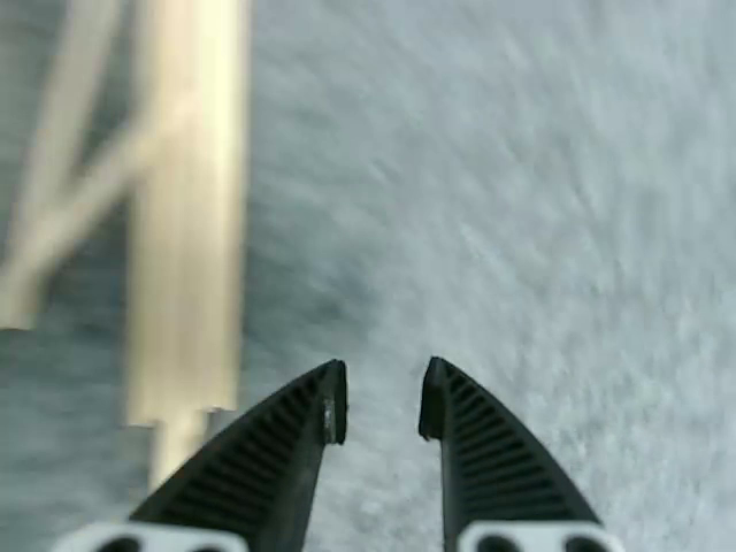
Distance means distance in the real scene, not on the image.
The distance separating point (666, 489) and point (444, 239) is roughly 10.9 cm.
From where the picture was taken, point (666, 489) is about 16.9 cm away.
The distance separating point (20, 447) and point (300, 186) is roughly 11.0 cm.
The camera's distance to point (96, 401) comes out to 15.0 cm.
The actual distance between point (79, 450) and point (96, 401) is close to 1.5 cm.
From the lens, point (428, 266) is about 16.0 cm away.
